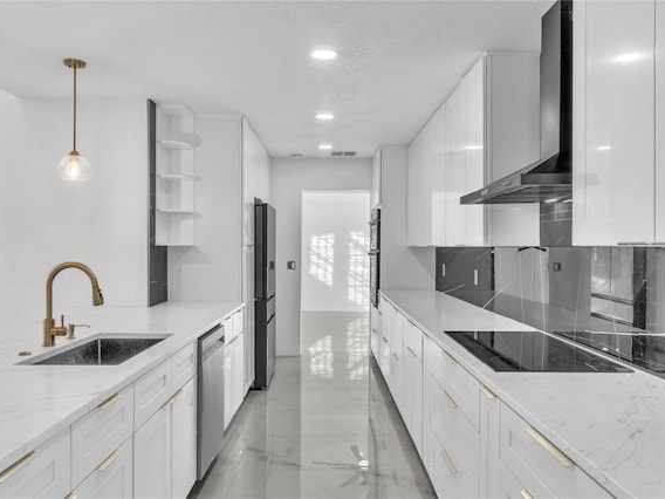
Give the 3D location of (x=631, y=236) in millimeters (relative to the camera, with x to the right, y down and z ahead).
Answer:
(821, -37, 1338)

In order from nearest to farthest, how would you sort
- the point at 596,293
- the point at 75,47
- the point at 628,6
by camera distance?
the point at 628,6, the point at 596,293, the point at 75,47

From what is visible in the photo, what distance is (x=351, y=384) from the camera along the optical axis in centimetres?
484

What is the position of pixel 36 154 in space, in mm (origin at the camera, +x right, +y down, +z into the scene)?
(-2174, -702, 3595)

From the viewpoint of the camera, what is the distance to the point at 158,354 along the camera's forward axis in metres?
2.11

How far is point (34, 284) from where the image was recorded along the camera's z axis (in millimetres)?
3603

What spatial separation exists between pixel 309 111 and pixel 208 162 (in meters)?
0.95

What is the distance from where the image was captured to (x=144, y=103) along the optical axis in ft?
11.8

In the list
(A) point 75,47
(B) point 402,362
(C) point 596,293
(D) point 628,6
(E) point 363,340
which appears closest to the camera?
(D) point 628,6

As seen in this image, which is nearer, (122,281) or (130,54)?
(130,54)

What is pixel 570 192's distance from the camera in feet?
7.07

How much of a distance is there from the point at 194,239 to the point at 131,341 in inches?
64.6

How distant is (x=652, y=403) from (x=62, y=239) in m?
3.68

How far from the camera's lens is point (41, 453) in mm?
1233

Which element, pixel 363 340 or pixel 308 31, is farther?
pixel 363 340

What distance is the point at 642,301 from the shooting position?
181 centimetres

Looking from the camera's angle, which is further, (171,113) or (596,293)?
(171,113)

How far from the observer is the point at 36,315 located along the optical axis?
11.8ft

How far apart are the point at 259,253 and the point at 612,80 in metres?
3.49

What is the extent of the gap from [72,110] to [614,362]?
3.78m

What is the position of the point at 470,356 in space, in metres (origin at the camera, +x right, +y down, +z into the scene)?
(0.57, 0.44, 2.02)

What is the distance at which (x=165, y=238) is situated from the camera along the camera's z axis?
155 inches

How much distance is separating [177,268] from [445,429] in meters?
2.64
